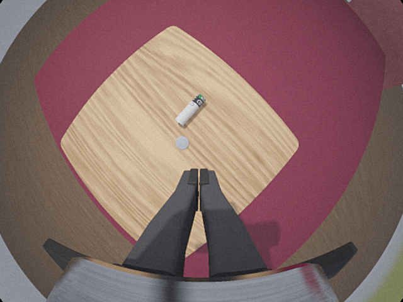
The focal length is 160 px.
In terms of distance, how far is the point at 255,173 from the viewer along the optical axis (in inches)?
8.76

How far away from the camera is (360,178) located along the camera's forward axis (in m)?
0.991

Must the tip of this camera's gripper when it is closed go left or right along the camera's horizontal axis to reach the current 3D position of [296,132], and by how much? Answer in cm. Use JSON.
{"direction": "right", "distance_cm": 16.0}

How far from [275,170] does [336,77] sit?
27.2 cm

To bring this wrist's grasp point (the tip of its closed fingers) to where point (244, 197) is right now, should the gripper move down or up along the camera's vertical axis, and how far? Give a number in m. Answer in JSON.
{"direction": "down", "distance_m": 0.050}

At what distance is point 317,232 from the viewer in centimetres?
97.4

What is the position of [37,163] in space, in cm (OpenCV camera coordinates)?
(-158.2, 11.8, 89.0)

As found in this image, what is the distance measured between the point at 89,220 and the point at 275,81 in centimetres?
139.2

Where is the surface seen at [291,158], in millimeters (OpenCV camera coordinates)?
(148, 12, 225)

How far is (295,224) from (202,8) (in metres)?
0.455

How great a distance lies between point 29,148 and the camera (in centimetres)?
88.3

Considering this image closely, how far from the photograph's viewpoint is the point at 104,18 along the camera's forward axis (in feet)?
0.695

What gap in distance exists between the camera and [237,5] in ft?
0.725

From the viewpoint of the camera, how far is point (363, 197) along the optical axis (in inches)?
39.28

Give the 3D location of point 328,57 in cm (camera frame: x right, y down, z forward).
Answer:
(29.6, -21.8, 22.8)

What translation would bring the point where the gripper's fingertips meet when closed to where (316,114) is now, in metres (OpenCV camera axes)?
(0.215, -0.088, 0.122)

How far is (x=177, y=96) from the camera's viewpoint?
0.716ft

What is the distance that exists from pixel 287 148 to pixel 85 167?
34.0 cm

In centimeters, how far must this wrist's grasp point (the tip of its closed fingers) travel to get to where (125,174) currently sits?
16.1

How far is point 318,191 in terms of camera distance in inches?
8.95

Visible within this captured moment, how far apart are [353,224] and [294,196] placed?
6.131ft

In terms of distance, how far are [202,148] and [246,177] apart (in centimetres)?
7.8
